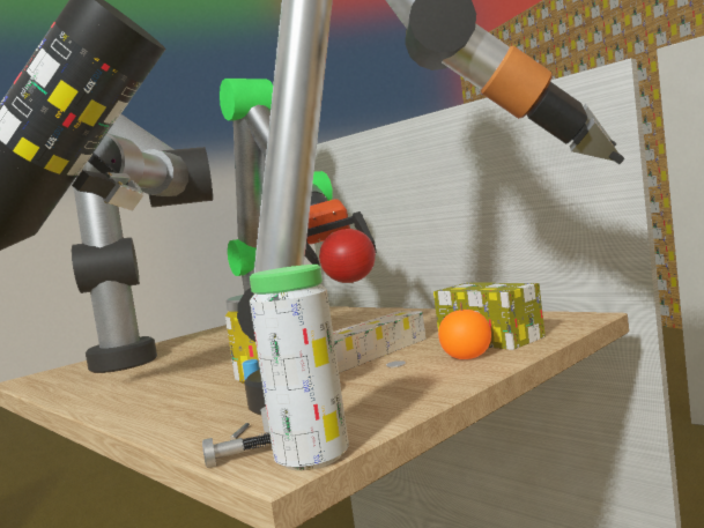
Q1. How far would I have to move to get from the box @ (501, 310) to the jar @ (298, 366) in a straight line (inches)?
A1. ~14.2 inches.

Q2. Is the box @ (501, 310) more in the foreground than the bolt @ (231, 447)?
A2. No.

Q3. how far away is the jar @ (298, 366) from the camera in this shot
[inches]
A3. ~17.8 inches.

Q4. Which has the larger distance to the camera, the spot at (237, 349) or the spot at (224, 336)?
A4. The spot at (224, 336).

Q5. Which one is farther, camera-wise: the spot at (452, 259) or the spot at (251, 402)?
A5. The spot at (452, 259).

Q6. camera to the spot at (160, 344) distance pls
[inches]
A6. ~45.0 inches.

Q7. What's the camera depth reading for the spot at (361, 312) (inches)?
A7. ~46.6 inches.

